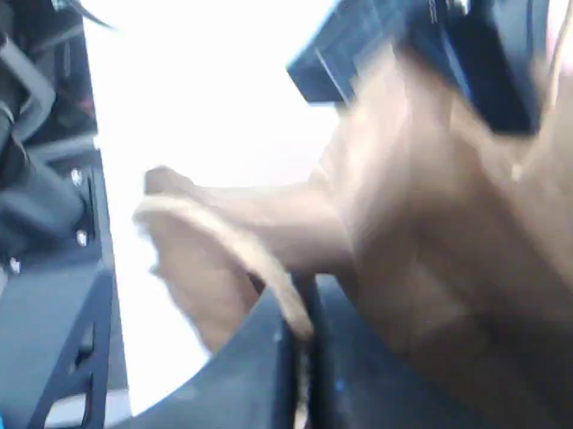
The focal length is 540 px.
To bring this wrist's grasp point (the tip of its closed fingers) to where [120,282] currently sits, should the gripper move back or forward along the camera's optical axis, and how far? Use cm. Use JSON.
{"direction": "forward", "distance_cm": 41.0}

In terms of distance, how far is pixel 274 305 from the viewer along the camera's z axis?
10.0 centimetres

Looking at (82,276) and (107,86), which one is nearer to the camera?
(82,276)

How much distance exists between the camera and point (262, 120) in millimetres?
571

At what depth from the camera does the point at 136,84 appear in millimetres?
644

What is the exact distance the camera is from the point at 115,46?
683 millimetres

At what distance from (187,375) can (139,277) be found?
110mm

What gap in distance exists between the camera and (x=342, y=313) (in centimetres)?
9.7

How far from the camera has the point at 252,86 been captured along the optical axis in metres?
0.60

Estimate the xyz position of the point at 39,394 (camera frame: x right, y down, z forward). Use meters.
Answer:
(-0.247, 0.179, 0.567)

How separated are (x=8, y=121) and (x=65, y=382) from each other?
0.28 meters

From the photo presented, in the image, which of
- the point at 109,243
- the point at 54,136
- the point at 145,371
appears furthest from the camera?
the point at 54,136

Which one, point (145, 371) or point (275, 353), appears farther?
point (145, 371)

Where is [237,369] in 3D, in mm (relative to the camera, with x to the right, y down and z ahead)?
(-7, 22, 78)

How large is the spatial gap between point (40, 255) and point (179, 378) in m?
0.19

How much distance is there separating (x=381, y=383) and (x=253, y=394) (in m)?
0.02

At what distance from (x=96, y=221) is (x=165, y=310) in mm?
121

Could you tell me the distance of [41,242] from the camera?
0.53 m

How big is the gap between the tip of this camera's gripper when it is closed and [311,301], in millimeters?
19

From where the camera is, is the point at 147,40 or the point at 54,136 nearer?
the point at 147,40

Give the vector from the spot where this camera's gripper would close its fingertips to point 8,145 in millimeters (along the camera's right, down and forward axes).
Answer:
(-237, -82, 344)

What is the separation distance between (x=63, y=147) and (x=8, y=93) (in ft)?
0.99

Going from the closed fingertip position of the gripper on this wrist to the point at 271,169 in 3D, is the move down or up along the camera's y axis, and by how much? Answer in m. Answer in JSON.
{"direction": "up", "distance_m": 0.068}

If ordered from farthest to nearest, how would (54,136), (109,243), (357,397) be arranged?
(54,136) > (109,243) > (357,397)

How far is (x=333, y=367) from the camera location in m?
0.08

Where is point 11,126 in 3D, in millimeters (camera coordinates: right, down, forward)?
(-239, -77, 481)

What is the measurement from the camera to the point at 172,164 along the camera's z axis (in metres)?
0.58
